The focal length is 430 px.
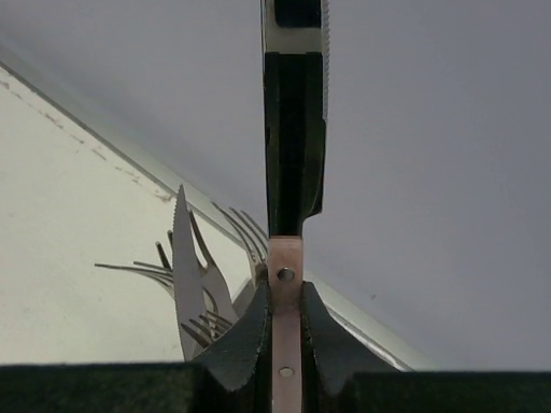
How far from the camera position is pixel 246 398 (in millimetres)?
64

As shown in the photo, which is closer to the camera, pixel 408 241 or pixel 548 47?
pixel 548 47

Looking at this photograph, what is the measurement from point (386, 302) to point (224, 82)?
0.825 ft

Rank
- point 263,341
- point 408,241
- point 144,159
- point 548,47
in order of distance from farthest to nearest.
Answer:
point 144,159 → point 408,241 → point 548,47 → point 263,341

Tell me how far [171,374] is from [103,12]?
452mm

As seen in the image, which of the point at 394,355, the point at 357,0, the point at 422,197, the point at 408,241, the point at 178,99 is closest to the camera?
the point at 357,0

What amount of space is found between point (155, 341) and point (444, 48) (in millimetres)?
292

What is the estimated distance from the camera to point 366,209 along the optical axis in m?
0.356

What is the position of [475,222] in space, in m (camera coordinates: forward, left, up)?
(0.306, -0.148, -0.011)

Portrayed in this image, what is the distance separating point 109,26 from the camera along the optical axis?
420 mm

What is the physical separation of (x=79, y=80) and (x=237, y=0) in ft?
0.826

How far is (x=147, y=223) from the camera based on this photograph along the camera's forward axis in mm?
405

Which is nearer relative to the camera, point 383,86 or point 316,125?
point 316,125

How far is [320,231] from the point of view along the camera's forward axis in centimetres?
40.0

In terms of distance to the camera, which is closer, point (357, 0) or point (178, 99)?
point (357, 0)

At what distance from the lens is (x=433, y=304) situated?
0.368m

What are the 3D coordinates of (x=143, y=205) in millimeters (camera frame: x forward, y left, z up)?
(417, 128, 0)

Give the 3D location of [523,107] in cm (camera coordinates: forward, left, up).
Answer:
(25.2, -15.0, 6.0)

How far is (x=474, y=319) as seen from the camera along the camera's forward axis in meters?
0.350

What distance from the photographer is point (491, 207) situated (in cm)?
29.4

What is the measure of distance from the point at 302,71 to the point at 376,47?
20.3cm

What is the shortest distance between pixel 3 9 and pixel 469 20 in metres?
0.510

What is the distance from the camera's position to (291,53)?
0.345 ft
